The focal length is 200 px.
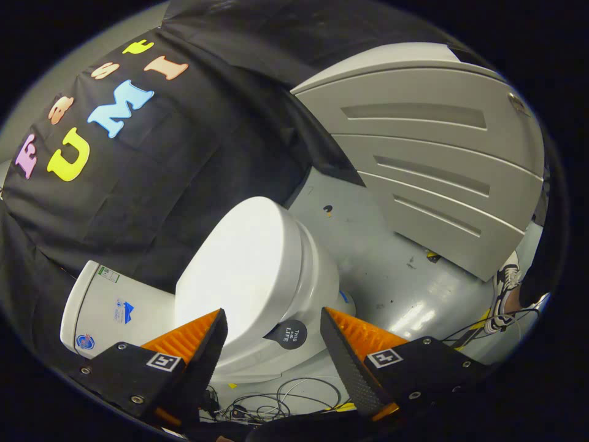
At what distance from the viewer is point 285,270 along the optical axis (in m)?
0.227

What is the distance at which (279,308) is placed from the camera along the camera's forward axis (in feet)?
0.698

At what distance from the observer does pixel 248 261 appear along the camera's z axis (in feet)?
0.898

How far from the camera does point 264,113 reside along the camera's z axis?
95.7cm

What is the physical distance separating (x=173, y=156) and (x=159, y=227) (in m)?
0.420

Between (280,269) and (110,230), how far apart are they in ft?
3.508

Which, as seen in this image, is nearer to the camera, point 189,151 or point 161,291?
point 161,291

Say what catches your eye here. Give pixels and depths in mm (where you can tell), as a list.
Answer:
- white shoe (506,289)
- light grey panel (429,159): 221 mm
- floor (399,269): 534 mm
- round dark sticker (287,334)
- white bowl (316,289)

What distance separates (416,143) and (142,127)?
3.721 ft

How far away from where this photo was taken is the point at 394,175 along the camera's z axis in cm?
34.0

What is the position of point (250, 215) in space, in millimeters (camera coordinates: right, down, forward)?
(-77, -12, 345)

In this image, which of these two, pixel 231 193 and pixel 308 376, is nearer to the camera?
pixel 308 376

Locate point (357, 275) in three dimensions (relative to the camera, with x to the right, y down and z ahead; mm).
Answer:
(209, 200, 615)

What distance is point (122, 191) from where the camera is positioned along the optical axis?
72.8cm

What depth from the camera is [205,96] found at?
0.802m

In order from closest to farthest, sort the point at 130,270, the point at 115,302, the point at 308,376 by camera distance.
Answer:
the point at 115,302 < the point at 308,376 < the point at 130,270

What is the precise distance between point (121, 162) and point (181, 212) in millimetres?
471

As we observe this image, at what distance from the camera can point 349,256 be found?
678 millimetres
